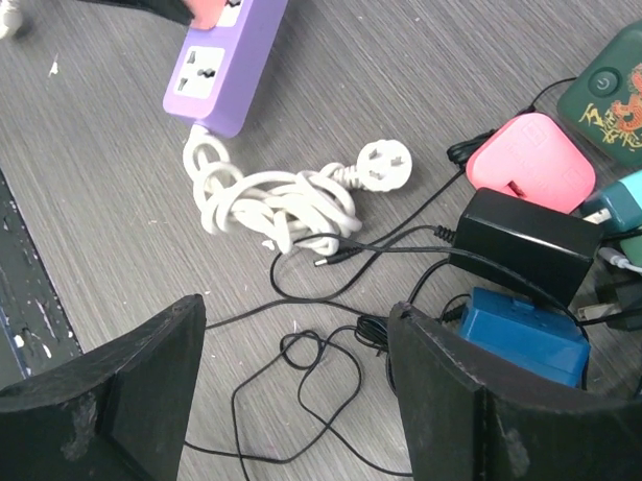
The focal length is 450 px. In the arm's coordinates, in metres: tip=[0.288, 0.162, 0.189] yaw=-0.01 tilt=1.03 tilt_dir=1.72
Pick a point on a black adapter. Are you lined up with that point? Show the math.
Black adapter: pixel (541, 242)
Spot straight below the gripper: (362, 313)
Error right in the picture ≈ 0.103 m
Error up in the picture ≈ 0.036 m
Picture right, in the arm's axes = (cos(yaw), sin(yaw)) = (cos(-0.01), sin(-0.01)) = (1.000, -0.010)
Picture up, in the arm's axes = (-sin(yaw), cos(yaw)) = (0.010, 1.000)
Move = error right × picture right + error up × picture up = 0.103 × (1.000, -0.010) + 0.036 × (0.010, 1.000) = (0.103, 0.035) m
Target = tip + move = (0.288, 0.162) + (0.103, 0.035) = (0.391, 0.197) m
Distance to move = √(0.103² + 0.035²) = 0.109 m
Lined up (within 0.02 m)? 0.109 ≥ 0.02, so no
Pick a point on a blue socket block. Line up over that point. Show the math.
Blue socket block: pixel (531, 336)
Spot straight below the gripper: (362, 313)
Error right in the picture ≈ 0.094 m
Error up in the picture ≈ -0.012 m
Picture right, in the arm's axes = (cos(yaw), sin(yaw)) = (cos(-0.01), sin(-0.01)) = (1.000, -0.010)
Picture up, in the arm's axes = (-sin(yaw), cos(yaw)) = (0.010, 1.000)
Move = error right × picture right + error up × picture up = 0.094 × (1.000, -0.010) + (-0.012) × (0.010, 1.000) = (0.094, -0.013) m
Target = tip + move = (0.288, 0.162) + (0.094, -0.013) = (0.382, 0.149) m
Distance to move = √(0.094² + (-0.013)²) = 0.095 m
Lined up already (within 0.02 m)? 0.095 ≥ 0.02, so no
